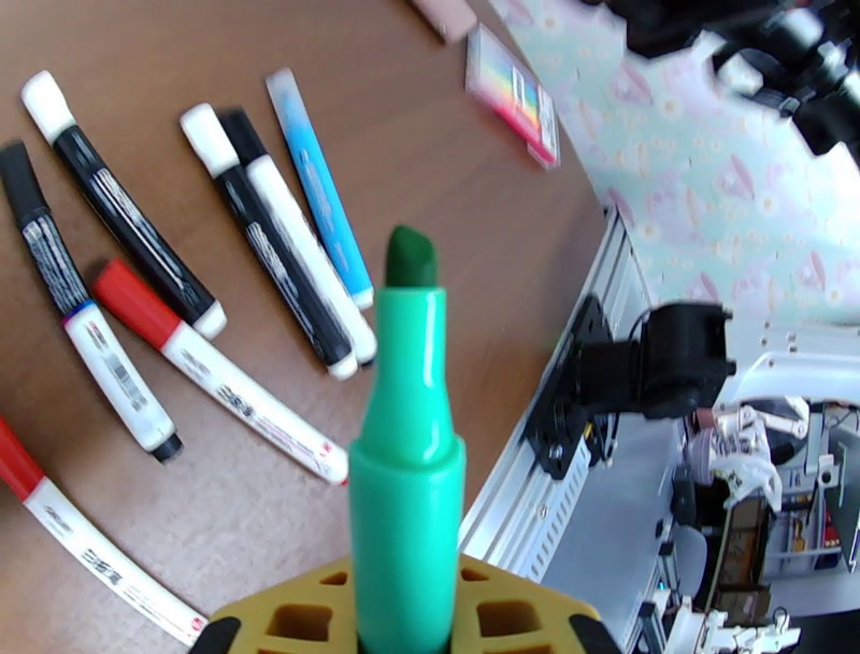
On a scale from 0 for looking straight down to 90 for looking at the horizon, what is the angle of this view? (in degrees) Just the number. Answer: 47
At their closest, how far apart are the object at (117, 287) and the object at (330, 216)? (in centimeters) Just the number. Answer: 6.5
